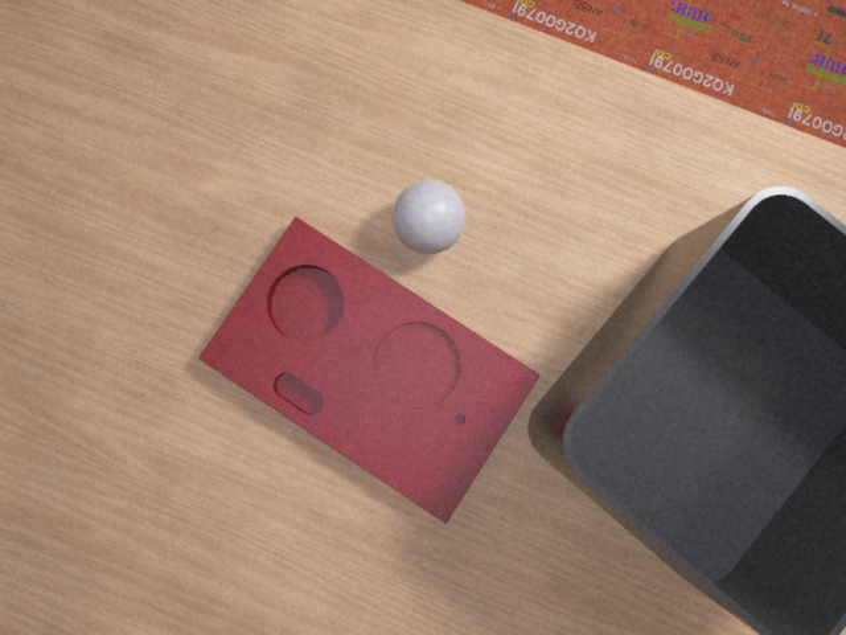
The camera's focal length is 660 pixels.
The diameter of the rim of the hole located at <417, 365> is 4.7cm.
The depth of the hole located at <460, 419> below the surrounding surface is 0.5cm.
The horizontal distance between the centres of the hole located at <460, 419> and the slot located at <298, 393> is 8.8cm.
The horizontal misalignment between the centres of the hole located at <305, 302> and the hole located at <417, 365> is 6.9cm.
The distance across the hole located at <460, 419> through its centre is 0.6cm.
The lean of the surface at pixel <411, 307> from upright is 90 deg.
